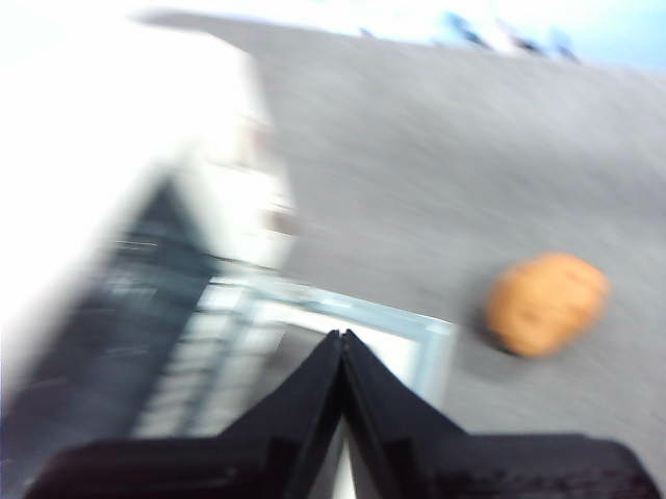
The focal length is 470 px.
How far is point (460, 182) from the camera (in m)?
0.499
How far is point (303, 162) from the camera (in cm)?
53.6
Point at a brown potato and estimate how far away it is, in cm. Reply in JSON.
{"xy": [548, 296], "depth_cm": 35.2}
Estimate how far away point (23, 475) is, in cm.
33.4
